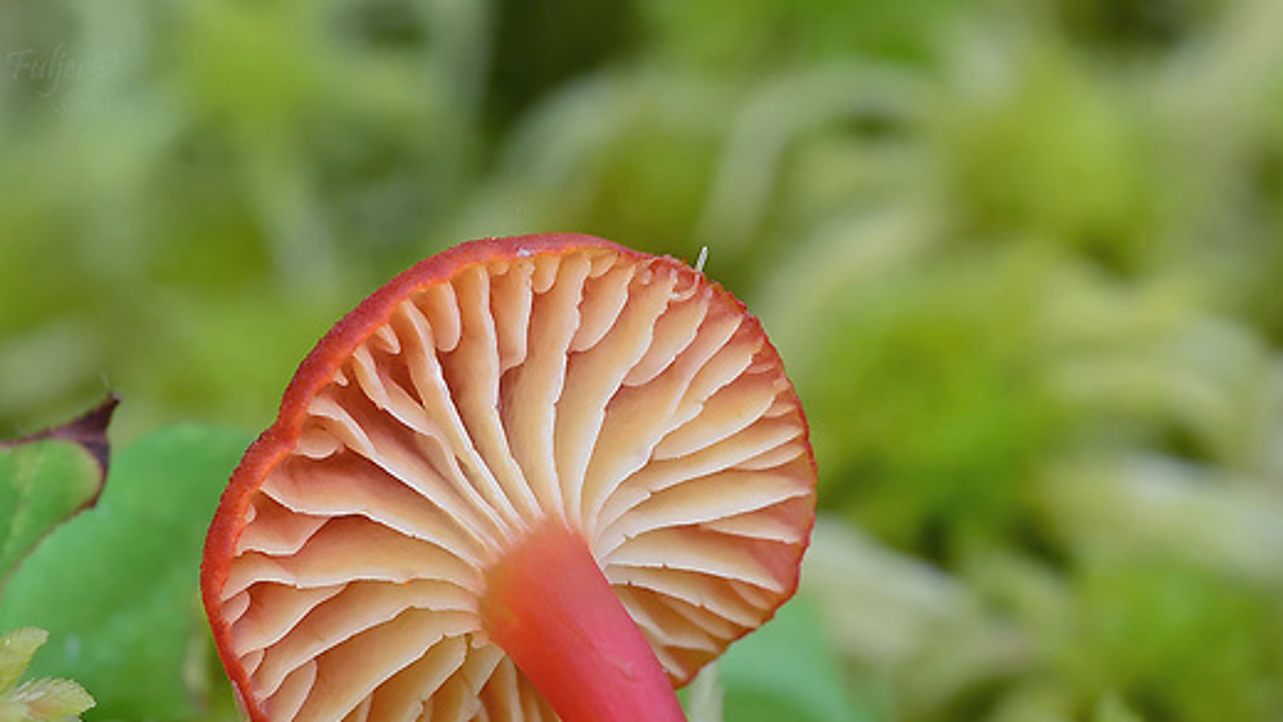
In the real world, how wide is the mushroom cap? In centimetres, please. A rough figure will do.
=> 2 centimeters
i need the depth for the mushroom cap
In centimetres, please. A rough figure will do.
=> 8 centimeters or so.
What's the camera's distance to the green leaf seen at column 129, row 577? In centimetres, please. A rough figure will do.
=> The green leaf seen at column 129, row 577 sits about 10 centimeters away.
